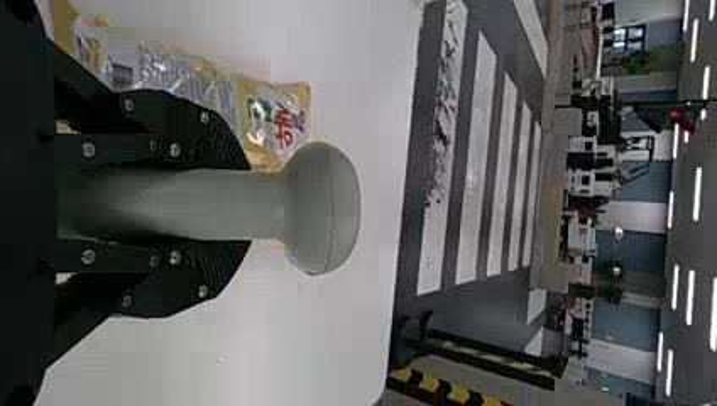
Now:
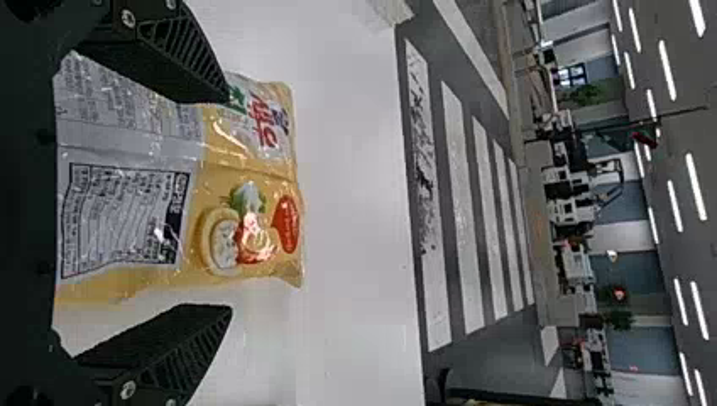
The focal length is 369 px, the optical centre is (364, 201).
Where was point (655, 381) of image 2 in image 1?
[629, 353]
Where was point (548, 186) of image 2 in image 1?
[571, 155]
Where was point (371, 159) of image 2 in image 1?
[375, 136]
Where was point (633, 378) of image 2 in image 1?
[609, 347]
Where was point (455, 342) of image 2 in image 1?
[443, 290]
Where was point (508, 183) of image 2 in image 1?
[529, 147]
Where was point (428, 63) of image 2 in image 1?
[468, 10]
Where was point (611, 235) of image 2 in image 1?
[623, 213]
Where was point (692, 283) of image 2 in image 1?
[691, 271]
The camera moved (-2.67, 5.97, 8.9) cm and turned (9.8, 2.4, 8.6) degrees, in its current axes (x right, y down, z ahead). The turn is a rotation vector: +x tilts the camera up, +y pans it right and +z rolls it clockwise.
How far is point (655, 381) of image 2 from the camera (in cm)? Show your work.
Same point in image 1: (629, 353)
Lens distortion: small
With the camera's turn undone = (629, 353) rotated by (-9.8, -2.4, -8.6) degrees = (651, 382)
Shift in x = 651 - 655 = -4 px, too small to triangulate
Depth ≈ 1129.6 cm
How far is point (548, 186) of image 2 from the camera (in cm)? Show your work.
Same point in image 1: (571, 155)
Lens distortion: small
With the camera's turn undone = (571, 155) rotated by (-9.8, -2.4, -8.6) degrees = (544, 190)
Shift in x = 544 - 548 = -4 px, too small to triangulate
Depth ≈ 856.9 cm
